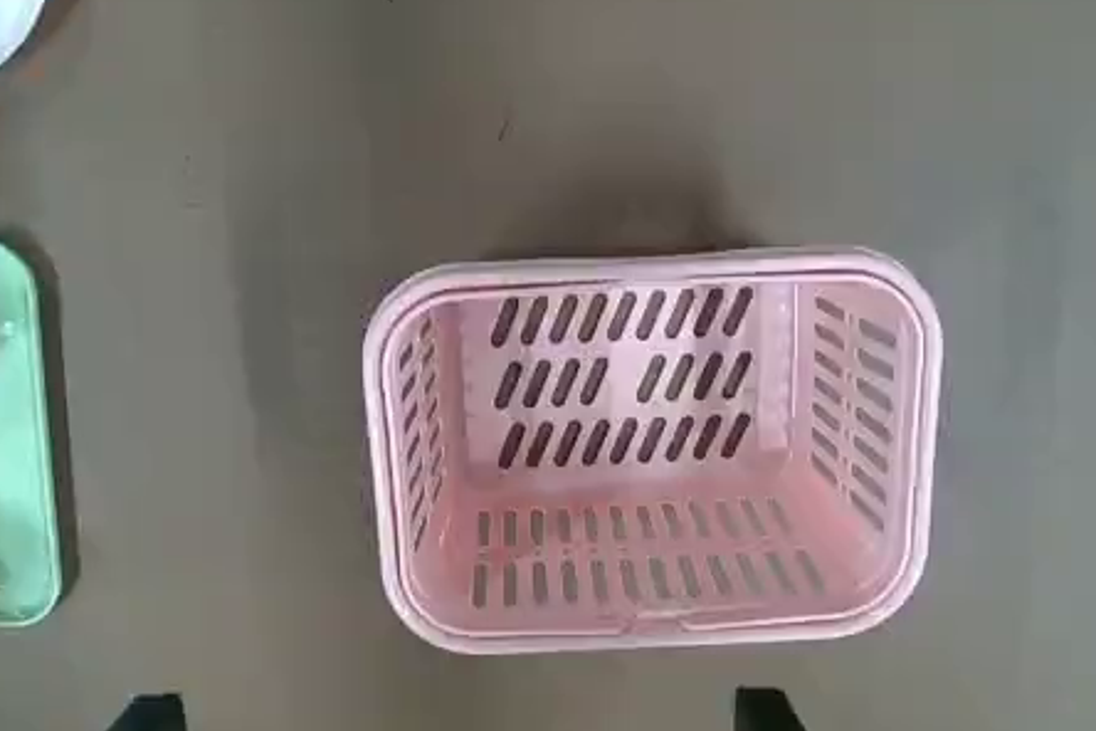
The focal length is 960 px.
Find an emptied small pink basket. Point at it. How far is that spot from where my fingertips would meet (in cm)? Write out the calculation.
Where the fingertips would meet: at (469, 697), depth ≈ 15.6 cm
Emptied small pink basket: at (630, 450), depth ≈ 62.1 cm
Ahead = object depth - fingertip depth = 62.1 - 15.6 = 46.5 cm
Right of the fingertips ≈ 7.9 cm
Down from the fingertips ≈ 0.3 cm
Straight-line distance = √(ahead² + right² + down²) = √(46.5² + 7.9² + 0.3²) = 47.2 cm
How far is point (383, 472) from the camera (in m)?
0.461
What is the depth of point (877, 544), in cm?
50.3
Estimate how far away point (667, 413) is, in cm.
61.5
